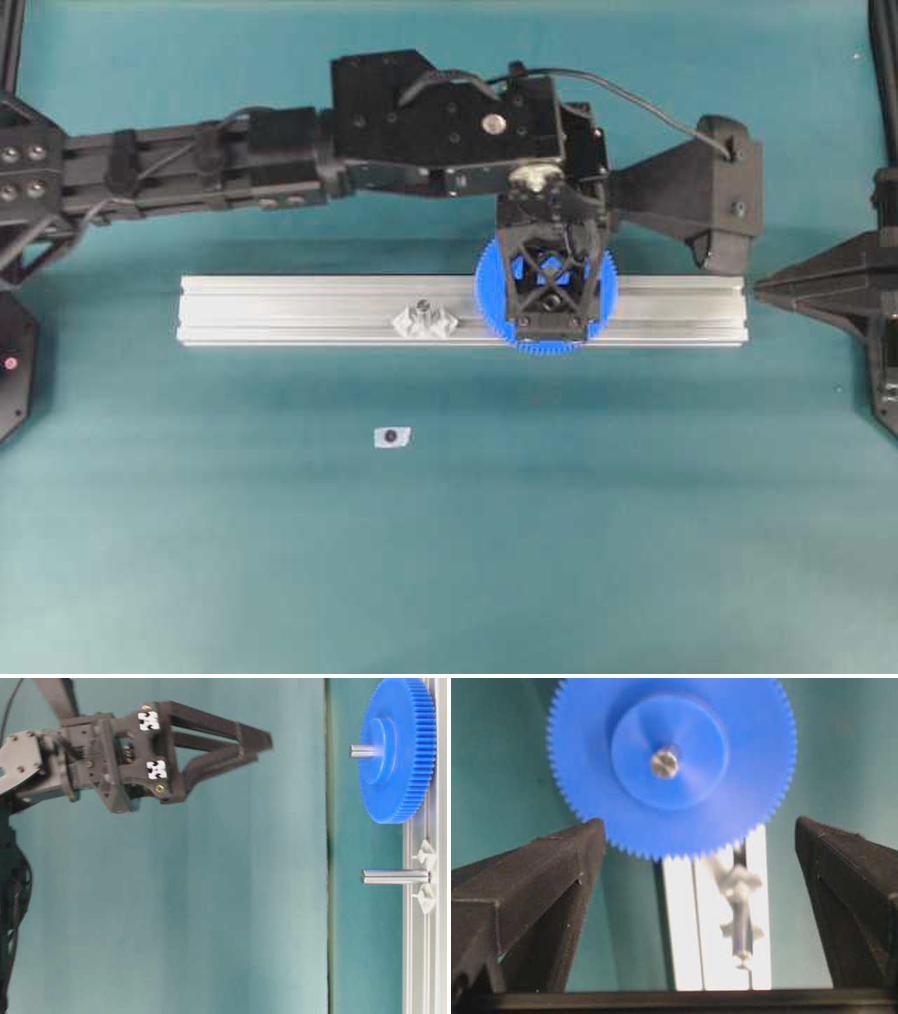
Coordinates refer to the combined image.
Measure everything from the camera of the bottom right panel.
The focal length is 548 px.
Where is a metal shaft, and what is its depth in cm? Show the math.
Position in the image: (663, 763)
Edges: (664, 749), (664, 778)
Size in pixels = 778 - 749 = 29 px
Physical size: about 1.3 cm
Depth = focal length * physical size / size in pixels = 548 * 1.3 / 29 = 24.6 cm
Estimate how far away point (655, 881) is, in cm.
33.4
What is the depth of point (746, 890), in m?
0.300
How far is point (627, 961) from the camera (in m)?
0.356
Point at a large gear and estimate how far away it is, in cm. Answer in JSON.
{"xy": [672, 736], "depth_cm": 24.8}
